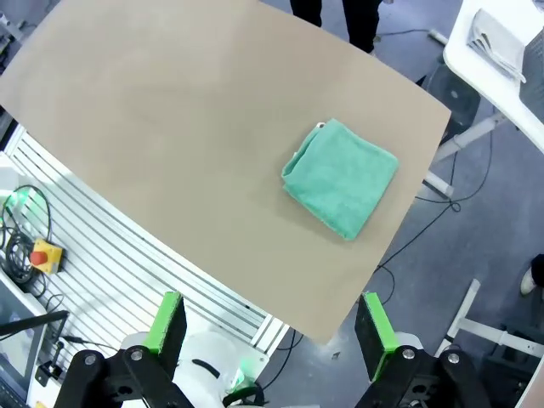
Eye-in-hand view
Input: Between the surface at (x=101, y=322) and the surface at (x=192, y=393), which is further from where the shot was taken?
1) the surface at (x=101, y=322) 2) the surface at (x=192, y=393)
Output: 1
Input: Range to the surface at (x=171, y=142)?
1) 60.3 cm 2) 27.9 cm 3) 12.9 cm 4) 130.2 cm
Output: 1
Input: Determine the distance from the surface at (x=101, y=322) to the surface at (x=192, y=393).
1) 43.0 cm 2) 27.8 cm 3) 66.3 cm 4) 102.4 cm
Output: 1
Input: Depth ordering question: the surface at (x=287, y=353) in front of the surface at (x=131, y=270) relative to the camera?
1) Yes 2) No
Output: 2
